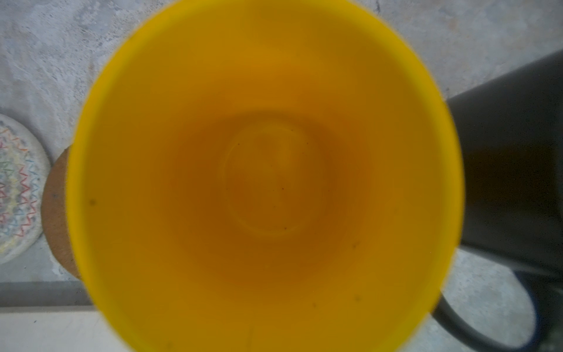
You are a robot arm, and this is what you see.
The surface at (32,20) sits 5.9 inches from the camera.
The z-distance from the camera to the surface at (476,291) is 6.2 inches.
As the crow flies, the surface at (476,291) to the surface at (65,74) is 14.1 inches.
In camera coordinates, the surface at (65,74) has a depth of 5.9 inches.
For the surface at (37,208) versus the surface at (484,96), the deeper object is the surface at (37,208).
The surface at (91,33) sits 6.0 inches from the camera.
